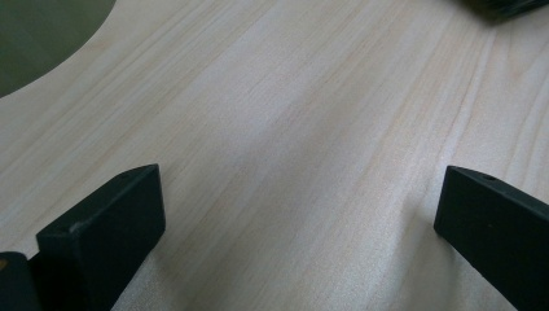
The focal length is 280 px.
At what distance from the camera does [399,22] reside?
144mm

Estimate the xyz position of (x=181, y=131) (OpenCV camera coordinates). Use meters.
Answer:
(-0.038, -0.010, 0.115)

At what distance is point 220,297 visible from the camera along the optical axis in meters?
0.09

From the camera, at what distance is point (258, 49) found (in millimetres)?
135

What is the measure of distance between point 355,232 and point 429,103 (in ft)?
0.22

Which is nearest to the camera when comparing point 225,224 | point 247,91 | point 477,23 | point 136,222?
point 136,222

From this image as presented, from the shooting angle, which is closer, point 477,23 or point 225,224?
point 225,224

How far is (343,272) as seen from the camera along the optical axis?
91mm

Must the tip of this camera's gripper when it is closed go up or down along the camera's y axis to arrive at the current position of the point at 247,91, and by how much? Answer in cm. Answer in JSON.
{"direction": "up", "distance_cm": 3.6}

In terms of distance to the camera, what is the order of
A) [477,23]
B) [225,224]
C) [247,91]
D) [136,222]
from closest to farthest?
[136,222], [225,224], [247,91], [477,23]

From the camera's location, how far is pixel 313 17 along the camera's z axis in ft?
0.48

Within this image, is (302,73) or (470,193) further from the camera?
(302,73)

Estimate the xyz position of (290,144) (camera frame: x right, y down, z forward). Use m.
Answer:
(0.006, -0.004, 0.112)

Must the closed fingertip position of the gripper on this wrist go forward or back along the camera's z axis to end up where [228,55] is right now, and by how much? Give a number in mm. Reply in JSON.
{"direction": "forward", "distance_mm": 20}

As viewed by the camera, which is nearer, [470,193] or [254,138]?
[470,193]

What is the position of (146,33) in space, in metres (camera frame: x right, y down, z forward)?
(-0.064, -0.062, 0.140)

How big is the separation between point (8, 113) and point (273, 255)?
126 mm

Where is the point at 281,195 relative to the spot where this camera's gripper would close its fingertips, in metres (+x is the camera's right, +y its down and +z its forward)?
(-0.007, 0.007, -0.010)

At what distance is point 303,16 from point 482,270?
0.13 meters

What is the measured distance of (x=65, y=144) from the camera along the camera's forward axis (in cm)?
11.2

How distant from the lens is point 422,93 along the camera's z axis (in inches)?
4.89

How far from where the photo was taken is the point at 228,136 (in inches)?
4.48

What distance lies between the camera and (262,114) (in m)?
0.12

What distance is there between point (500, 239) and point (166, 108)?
0.12m

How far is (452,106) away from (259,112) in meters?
0.08

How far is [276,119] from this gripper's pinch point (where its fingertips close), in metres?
0.02
